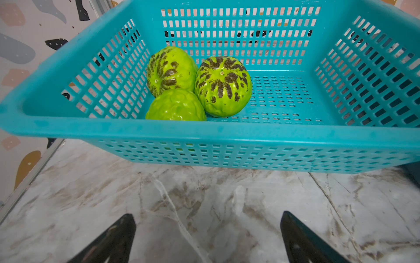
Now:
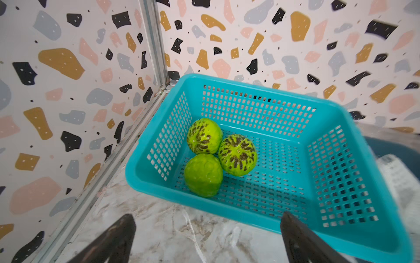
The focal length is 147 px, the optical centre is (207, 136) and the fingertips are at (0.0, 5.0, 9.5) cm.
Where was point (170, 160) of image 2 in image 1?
[125, 115]
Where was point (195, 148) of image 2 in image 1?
[160, 90]
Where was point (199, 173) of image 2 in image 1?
[163, 110]
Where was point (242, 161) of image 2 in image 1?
[229, 84]
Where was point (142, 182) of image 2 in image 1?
[35, 118]
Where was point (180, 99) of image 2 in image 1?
[127, 27]
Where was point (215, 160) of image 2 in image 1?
[188, 92]
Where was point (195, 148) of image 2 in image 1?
[160, 91]
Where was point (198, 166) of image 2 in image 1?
[161, 102]
